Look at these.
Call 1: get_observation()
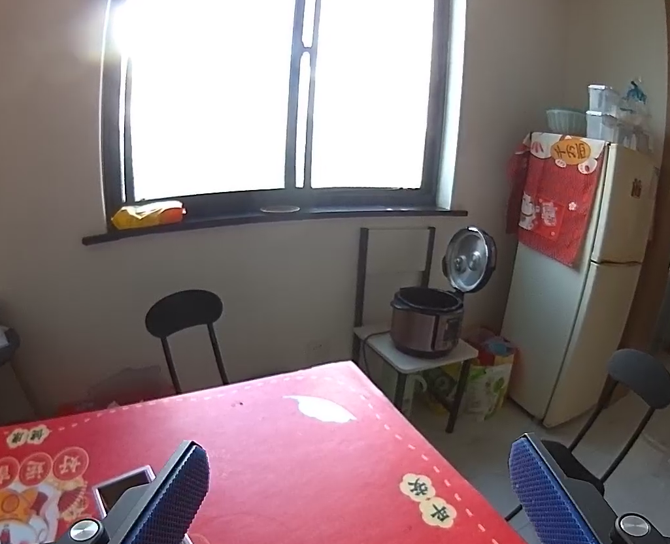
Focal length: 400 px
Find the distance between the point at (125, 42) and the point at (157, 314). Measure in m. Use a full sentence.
In the real scene, the point at (125, 42) and the point at (157, 314) are separated by 0.96 meters, point to point.
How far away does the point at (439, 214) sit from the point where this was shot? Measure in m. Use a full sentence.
The range from the camera to the point at (439, 214) is 1.75 meters.
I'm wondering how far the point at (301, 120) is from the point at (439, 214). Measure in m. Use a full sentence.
The distance separating the point at (439, 214) and the point at (301, 120) is roughly 0.73 meters.
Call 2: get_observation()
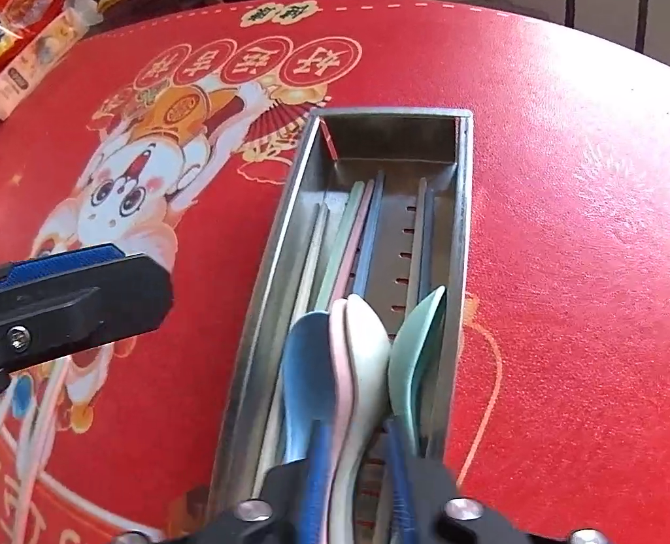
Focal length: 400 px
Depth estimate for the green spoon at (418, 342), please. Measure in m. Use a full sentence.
The camera is separated from the green spoon at (418, 342) by 0.16 meters.
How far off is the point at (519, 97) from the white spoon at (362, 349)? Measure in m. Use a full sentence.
A string stretched from the white spoon at (362, 349) to the point at (519, 97) would measure 0.23 meters.
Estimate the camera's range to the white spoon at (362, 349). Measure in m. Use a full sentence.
Looking through the camera, the white spoon at (362, 349) is about 0.17 meters away.
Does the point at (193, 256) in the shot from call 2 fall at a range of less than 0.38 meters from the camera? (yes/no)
yes
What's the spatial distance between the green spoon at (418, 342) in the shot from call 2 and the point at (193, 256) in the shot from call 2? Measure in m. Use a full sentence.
Measured in 3D, the distance from the green spoon at (418, 342) in the shot from call 2 to the point at (193, 256) in the shot from call 2 is 0.17 meters.
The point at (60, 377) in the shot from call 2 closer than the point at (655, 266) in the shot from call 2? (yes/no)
no
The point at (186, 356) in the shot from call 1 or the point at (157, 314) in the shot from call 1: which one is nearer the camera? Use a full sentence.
Of the point at (186, 356) in the shot from call 1 and the point at (157, 314) in the shot from call 1, the camera is closer to the point at (157, 314) in the shot from call 1.
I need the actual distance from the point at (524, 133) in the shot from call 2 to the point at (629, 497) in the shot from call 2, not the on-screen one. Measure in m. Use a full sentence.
A string stretched from the point at (524, 133) in the shot from call 2 to the point at (629, 497) in the shot from call 2 would measure 0.24 meters.
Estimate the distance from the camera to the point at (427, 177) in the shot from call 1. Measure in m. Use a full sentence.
Relative to the camera, the point at (427, 177) in the shot from call 1 sits at a depth of 1.87 meters.
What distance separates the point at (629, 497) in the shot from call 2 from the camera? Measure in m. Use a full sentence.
Looking through the camera, the point at (629, 497) in the shot from call 2 is about 0.14 meters away.
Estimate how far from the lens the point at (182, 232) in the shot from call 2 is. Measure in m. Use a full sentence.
The point at (182, 232) in the shot from call 2 has a depth from the camera of 0.28 meters.
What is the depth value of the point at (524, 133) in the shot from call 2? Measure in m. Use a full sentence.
Seen from the camera, the point at (524, 133) in the shot from call 2 lies at a depth of 0.25 meters.
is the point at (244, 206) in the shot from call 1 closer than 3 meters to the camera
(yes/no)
yes
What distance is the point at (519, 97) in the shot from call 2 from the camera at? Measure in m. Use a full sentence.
Relative to the camera, the point at (519, 97) in the shot from call 2 sits at a depth of 0.26 meters.
